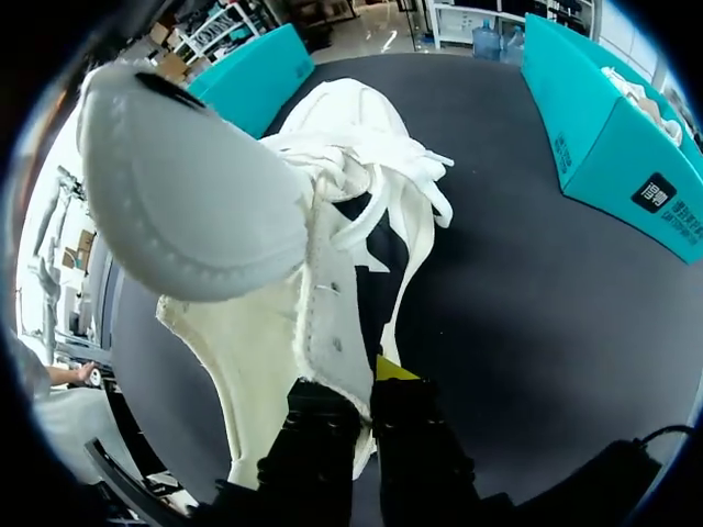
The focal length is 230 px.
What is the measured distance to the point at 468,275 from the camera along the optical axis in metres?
0.178

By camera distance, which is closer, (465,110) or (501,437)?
(501,437)

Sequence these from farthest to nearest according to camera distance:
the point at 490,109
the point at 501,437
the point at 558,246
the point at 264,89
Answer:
the point at 264,89, the point at 490,109, the point at 558,246, the point at 501,437

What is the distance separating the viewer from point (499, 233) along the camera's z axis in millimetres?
179

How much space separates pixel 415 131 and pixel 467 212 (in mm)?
122

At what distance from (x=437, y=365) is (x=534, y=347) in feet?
0.281

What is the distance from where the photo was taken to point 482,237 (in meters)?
0.182

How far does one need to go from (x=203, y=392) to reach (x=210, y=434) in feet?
0.213

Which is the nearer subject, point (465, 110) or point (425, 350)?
point (425, 350)

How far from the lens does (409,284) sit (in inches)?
7.41

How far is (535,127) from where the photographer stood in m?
0.194

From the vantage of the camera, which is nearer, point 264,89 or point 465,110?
point 465,110

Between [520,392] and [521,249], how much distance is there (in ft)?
0.404

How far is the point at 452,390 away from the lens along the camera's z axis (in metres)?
0.158

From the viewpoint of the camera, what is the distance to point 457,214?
0.193 m

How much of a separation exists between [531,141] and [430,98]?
0.478ft

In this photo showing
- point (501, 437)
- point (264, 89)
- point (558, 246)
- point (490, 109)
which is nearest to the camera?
point (501, 437)

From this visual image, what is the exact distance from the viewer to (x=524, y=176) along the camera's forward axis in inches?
7.26

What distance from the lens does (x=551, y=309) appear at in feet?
0.491

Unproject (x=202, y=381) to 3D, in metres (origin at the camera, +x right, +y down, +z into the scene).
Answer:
(-0.216, 0.146, 0.221)

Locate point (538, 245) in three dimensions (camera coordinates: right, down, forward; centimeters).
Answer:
(15.5, -2.3, 16.6)

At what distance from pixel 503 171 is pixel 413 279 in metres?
0.149

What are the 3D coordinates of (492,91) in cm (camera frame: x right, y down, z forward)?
(18.4, -26.2, 22.4)
